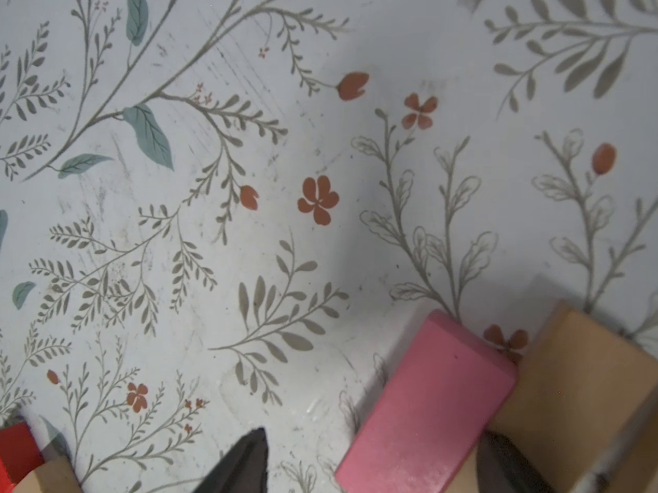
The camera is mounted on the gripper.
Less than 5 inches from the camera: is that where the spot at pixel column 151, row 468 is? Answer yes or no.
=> no
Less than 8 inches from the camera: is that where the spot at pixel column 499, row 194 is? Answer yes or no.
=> yes
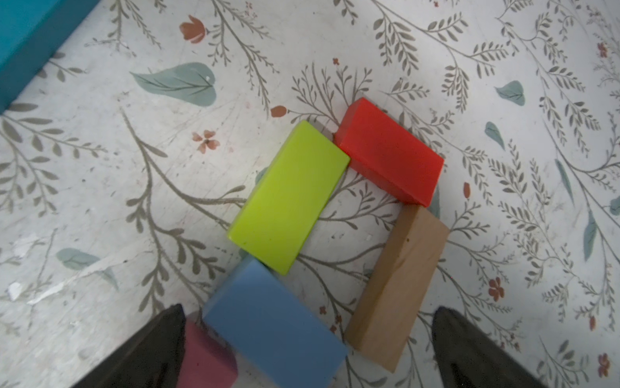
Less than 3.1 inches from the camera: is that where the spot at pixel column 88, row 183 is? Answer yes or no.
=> no
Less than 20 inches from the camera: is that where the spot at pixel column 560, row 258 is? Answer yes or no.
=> yes
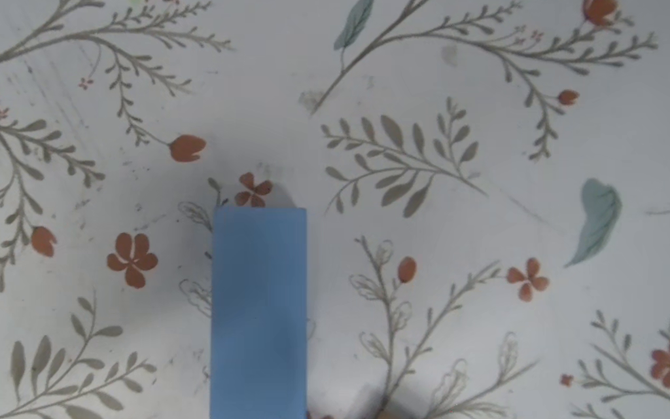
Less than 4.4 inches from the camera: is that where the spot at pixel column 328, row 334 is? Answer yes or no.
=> no
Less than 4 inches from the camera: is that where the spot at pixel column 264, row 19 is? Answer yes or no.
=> no
